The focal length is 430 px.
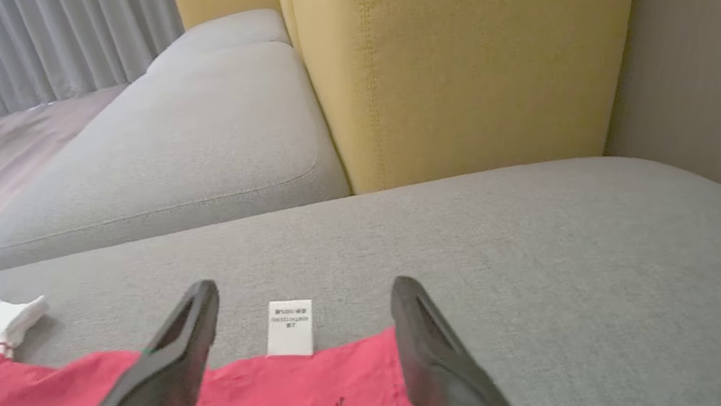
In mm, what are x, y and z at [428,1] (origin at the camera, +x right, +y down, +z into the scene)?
(63, -193, 456)

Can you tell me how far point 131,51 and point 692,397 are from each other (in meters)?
3.899

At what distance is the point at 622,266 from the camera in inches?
11.45

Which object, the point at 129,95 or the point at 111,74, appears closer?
the point at 129,95

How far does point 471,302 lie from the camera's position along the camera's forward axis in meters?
0.270

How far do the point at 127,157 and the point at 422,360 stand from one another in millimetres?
692

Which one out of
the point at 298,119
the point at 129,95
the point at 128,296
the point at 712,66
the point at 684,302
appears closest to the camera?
the point at 684,302

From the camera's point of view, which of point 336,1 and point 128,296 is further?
point 336,1

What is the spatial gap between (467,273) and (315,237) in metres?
0.129

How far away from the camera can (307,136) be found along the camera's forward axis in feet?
2.259

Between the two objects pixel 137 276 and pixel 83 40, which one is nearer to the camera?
pixel 137 276

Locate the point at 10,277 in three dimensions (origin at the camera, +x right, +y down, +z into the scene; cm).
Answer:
(-34.8, 7.2, 37.8)

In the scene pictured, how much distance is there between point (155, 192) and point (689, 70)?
621mm

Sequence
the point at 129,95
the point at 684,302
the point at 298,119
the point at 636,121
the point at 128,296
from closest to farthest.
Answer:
the point at 684,302, the point at 128,296, the point at 636,121, the point at 298,119, the point at 129,95

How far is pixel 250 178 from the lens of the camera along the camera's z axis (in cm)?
58.0

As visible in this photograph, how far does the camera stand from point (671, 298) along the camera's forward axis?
0.861ft

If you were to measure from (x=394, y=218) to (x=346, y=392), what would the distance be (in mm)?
188

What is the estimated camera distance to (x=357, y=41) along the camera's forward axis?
1.606 ft

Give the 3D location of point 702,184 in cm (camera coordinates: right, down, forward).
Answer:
(28.4, -1.4, 39.9)

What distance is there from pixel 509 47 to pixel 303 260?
12.58 inches

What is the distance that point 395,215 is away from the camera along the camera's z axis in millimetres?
383

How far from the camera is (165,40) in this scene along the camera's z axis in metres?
3.355

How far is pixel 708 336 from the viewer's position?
23.6 cm
